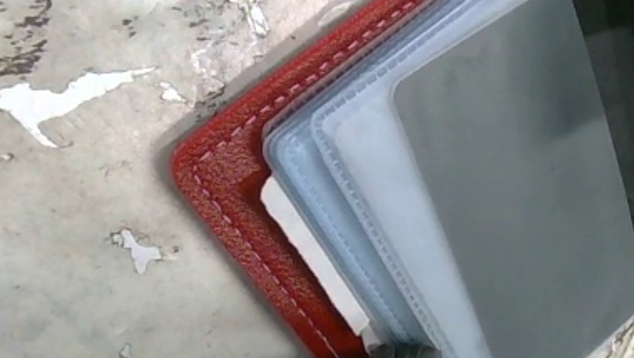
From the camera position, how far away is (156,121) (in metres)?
0.117

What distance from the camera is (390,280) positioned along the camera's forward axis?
0.432ft

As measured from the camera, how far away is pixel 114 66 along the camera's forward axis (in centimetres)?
11.3

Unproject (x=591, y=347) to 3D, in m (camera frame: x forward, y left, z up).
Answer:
(0.158, -0.064, -0.039)

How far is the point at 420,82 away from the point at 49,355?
73mm

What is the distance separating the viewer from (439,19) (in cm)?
12.4

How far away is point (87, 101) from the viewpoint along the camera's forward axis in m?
0.112

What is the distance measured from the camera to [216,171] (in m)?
0.121

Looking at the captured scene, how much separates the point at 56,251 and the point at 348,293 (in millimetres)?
49

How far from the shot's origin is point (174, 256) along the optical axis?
0.123 meters

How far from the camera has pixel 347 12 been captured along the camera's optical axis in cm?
12.7

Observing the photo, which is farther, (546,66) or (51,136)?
(546,66)

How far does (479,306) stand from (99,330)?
0.069m

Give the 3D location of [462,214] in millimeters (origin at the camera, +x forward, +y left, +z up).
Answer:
(132, -27, -7)

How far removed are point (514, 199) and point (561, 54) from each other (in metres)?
0.029

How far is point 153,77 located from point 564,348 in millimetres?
103

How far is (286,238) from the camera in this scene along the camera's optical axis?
0.419 feet

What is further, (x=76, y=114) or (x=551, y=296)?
(x=551, y=296)

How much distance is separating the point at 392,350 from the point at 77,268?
57mm

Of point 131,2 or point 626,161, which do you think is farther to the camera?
point 626,161

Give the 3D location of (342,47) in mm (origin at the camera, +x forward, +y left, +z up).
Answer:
(125, -5, 21)
